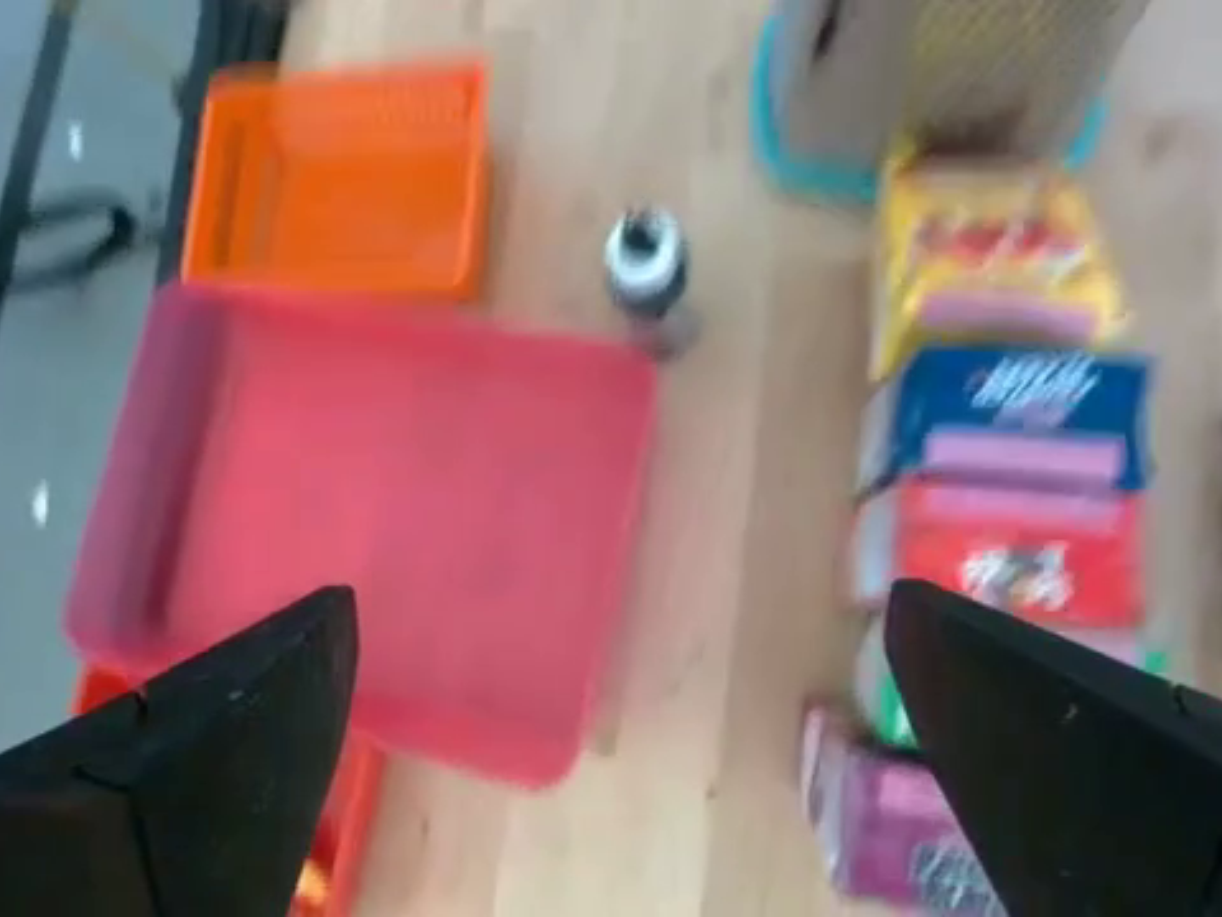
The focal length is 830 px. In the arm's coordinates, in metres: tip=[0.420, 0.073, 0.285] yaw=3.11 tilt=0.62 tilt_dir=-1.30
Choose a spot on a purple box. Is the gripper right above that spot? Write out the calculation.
Purple box: pixel (894, 841)
Going straight down, the gripper lands at: (694, 650)
Offset right in the picture ≈ 0.060 m
Offset up in the picture ≈ -0.058 m
Picture right, in the arm's axes = (cos(yaw), sin(yaw)) = (cos(3.11), sin(3.11)) = (-1.000, 0.032)
Picture up, in the arm's axes = (-sin(yaw), cos(yaw)) = (-0.032, -1.000)
Move = offset right · picture right + offset up · picture up = 0.060 · (-1.000, 0.032) + (-0.058) · (-0.032, -1.000) = (-0.058, 0.060) m
Target = tip + move = (0.420, 0.073) + (-0.058, 0.060) = (0.362, 0.133) m
Length of the move = √((-0.058)² + 0.060²) = 0.083 m
Lined up (within 0.02 m)? 0.083 ≥ 0.02, so no
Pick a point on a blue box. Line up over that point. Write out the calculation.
Blue box: pixel (1019, 416)
Going straight down, the gripper lands at: (694, 650)
Offset right in the picture ≈ 0.108 m
Offset up in the picture ≈ 0.068 m
Picture right, in the arm's axes = (cos(yaw), sin(yaw)) = (cos(3.11), sin(3.11)) = (-1.000, 0.032)
Picture up, in the arm's axes = (-sin(yaw), cos(yaw)) = (-0.032, -1.000)
Move = offset right · picture right + offset up · picture up = 0.108 · (-1.000, 0.032) + 0.068 · (-0.032, -1.000) = (-0.110, -0.065) m
Target = tip + move = (0.420, 0.073) + (-0.110, -0.065) = (0.310, 0.008) m
Length of the move = √((-0.110)² + (-0.065)²) = 0.128 m
Lined up already (within 0.02 m)? 0.128 ≥ 0.02, so no
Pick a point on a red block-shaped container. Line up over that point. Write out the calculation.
Red block-shaped container: pixel (395, 454)
Going straight down, the gripper lands at: (694, 650)
Offset right in the picture ≈ -0.149 m
Offset up in the picture ≈ 0.101 m
Picture right, in the arm's axes = (cos(yaw), sin(yaw)) = (cos(3.11), sin(3.11)) = (-1.000, 0.032)
Picture up, in the arm's axes = (-sin(yaw), cos(yaw)) = (-0.032, -1.000)
Move = offset right · picture right + offset up · picture up = -0.149 · (-1.000, 0.032) + 0.101 · (-0.032, -1.000) = (0.146, -0.106) m
Target = tip + move = (0.420, 0.073) + (0.146, -0.106) = (0.566, -0.033) m
Length of the move = √(0.146² + (-0.106)²) = 0.180 m
Lined up already (within 0.02 m)? 0.180 ≥ 0.02, so no
